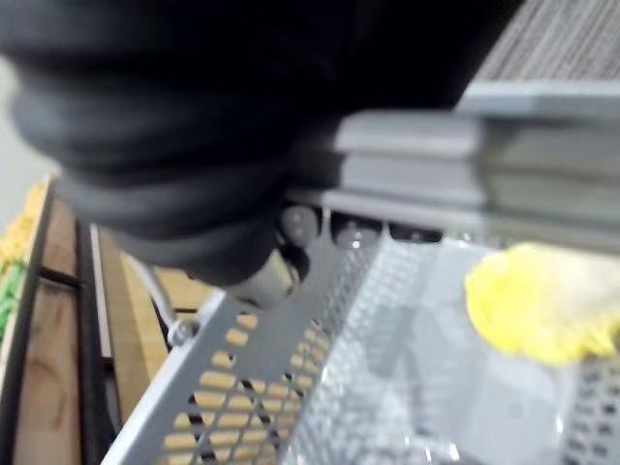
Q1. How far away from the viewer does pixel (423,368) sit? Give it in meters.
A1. Pixel (423,368) sits about 0.251 m away.

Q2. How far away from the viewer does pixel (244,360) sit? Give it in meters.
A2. Pixel (244,360) sits about 0.195 m away.

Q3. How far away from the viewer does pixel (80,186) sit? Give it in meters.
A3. Pixel (80,186) sits about 0.054 m away.

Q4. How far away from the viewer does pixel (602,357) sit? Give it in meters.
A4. Pixel (602,357) sits about 0.180 m away.

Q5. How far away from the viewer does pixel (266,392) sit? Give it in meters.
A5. Pixel (266,392) sits about 0.217 m away.

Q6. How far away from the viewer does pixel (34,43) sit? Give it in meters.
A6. Pixel (34,43) sits about 0.036 m away.

